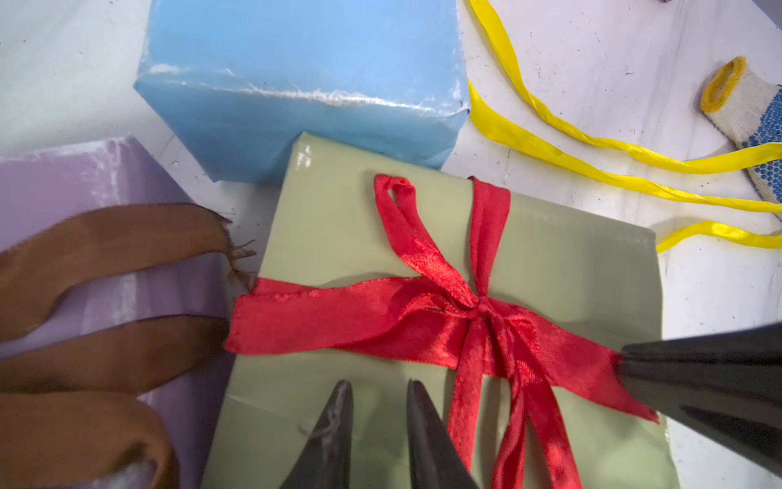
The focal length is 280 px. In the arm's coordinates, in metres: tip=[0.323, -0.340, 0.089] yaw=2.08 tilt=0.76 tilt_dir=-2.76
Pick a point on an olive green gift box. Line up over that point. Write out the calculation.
Olive green gift box: pixel (339, 237)
Going straight down, the gripper lands at: (384, 394)
Error right in the image ≈ -0.019 m
Error up in the image ≈ 0.053 m
Image right, in the arm's axes = (cos(yaw), sin(yaw)) = (cos(2.08), sin(2.08)) = (-0.487, 0.873)
Image up, in the arm's axes = (-sin(yaw), cos(yaw)) = (-0.873, -0.487)
Move = error right × image right + error up × image up = -0.019 × (-0.487, 0.873) + 0.053 × (-0.873, -0.487) = (-0.037, -0.042) m
Goal = tip + move = (0.323, -0.340) + (-0.037, -0.042) = (0.286, -0.382) m
Distance to move = √((-0.037)² + (-0.042)²) = 0.056 m
Lined up to begin with (within 0.02 m)? 0.056 ≥ 0.02, so no
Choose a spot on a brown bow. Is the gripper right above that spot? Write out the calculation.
Brown bow: pixel (106, 254)
Going straight down, the gripper lands at: (384, 394)
Error right in the image ≈ -0.086 m
Error up in the image ≈ 0.041 m
Image right, in the arm's axes = (cos(yaw), sin(yaw)) = (cos(2.08), sin(2.08)) = (-0.487, 0.873)
Image up, in the arm's axes = (-sin(yaw), cos(yaw)) = (-0.873, -0.487)
Move = error right × image right + error up × image up = -0.086 × (-0.487, 0.873) + 0.041 × (-0.873, -0.487) = (0.006, -0.095) m
Goal = tip + move = (0.323, -0.340) + (0.006, -0.095) = (0.329, -0.435) m
Distance to move = √(0.006² + (-0.095)²) = 0.095 m
Lined up (within 0.02 m)? 0.095 ≥ 0.02, so no
